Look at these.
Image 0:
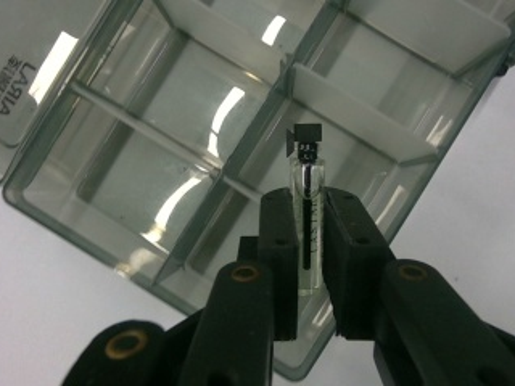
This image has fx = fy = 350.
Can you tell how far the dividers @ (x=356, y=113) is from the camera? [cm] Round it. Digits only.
13

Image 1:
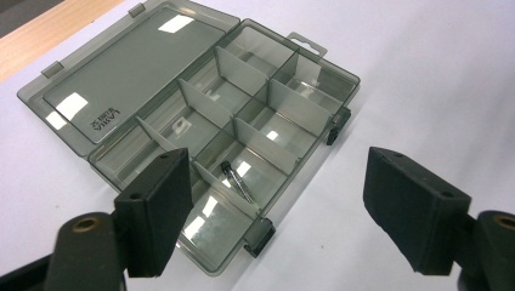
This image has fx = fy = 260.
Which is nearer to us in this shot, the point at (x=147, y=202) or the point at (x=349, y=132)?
point at (x=147, y=202)

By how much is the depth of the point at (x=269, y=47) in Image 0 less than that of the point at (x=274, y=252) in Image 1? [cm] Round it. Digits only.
8

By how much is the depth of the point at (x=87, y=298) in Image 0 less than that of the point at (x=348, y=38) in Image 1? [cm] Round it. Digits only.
13

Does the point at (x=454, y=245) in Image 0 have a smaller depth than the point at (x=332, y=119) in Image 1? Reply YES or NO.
YES

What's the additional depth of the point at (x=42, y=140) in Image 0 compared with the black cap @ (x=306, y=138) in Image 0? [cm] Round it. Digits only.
5

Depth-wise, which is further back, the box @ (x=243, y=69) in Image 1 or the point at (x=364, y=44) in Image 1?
point at (x=364, y=44) in Image 1

